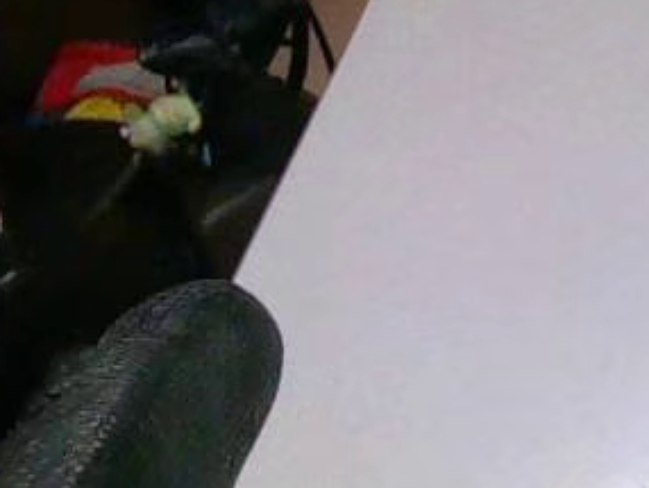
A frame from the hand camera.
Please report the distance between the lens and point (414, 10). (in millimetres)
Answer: Around 732 mm
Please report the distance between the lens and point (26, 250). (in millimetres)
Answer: Around 1171 mm
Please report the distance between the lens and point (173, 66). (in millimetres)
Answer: Around 1349 mm
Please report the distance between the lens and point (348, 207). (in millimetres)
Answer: Around 455 mm
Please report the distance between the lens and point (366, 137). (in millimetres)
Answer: Around 527 mm
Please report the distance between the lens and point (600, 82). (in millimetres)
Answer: Around 502 mm
